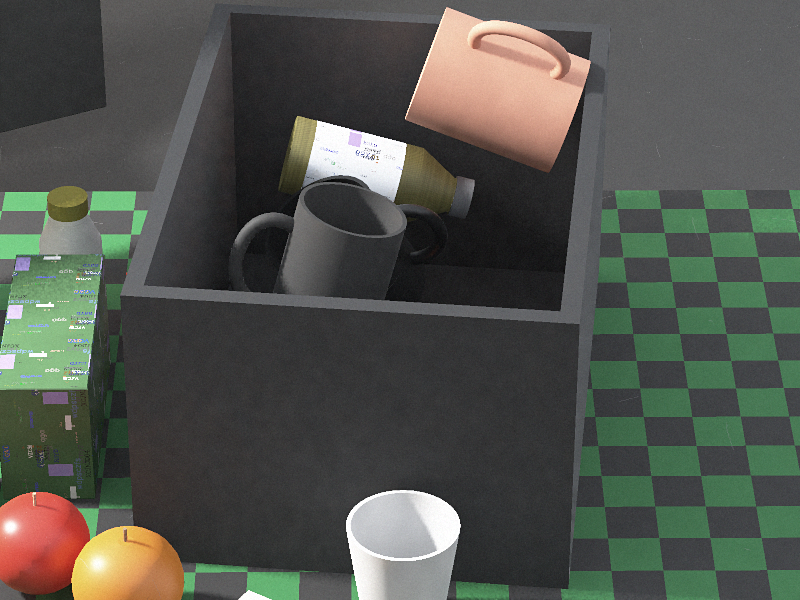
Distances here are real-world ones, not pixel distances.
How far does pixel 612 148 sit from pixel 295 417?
2.344m

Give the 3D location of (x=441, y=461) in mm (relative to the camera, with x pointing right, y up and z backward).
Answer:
(28, -108, -2041)

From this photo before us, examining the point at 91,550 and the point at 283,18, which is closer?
the point at 91,550

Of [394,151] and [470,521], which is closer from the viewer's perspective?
[470,521]

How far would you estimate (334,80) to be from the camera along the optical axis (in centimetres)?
233.5

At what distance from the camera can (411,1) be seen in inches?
184.57

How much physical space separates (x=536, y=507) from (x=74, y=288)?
15.61 inches

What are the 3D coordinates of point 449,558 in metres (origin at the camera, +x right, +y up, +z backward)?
(0.032, -0.170, -2.007)

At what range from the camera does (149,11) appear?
15.287 feet

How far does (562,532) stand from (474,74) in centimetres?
35.3

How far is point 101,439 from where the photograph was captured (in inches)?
87.68

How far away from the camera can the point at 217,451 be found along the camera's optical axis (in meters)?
2.057

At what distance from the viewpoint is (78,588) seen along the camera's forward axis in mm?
2022

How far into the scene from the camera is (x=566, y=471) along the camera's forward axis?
203.5 centimetres

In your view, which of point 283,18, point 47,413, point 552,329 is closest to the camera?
point 552,329

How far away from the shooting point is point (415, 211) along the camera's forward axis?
217.9cm

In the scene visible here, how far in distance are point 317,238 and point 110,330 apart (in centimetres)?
32.5
